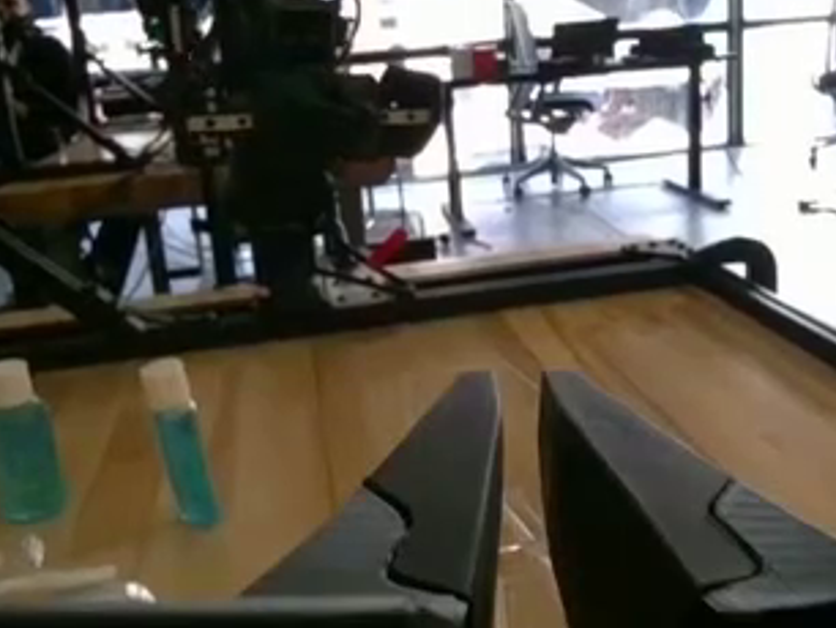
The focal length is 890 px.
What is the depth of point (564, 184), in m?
4.52
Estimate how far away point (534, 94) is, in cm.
413.3
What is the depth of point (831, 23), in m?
4.53
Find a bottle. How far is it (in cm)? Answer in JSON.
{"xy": [184, 479], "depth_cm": 47.7}
